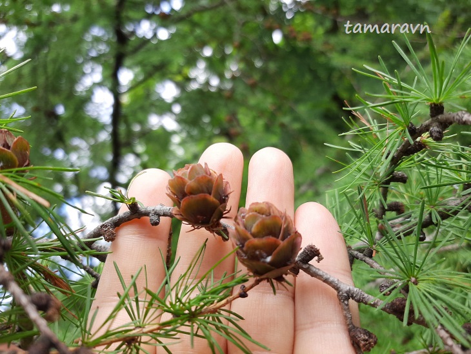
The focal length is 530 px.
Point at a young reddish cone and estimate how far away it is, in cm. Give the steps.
Position in the image: (266, 240)
Edges: (250, 204), (283, 280)
Span in the image = √((283 - 250)² + (280 - 204)²) = 83 px
Real span ≈ 2.4 cm
Depth = focal length · real span / span in the image = 530 · 2.4 / 83 = 15.3 cm
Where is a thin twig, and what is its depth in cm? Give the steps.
Position in the image: (355, 292)
Edges: (296, 263), (428, 327)
Span in the image = √((428 - 296)² + (327 - 263)²) = 147 px
Real span ≈ 4.6 cm
Depth = focal length · real span / span in the image = 530 · 4.6 / 147 = 16.6 cm
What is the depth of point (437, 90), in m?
0.15
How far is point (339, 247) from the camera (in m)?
0.20
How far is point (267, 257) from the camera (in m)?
0.15
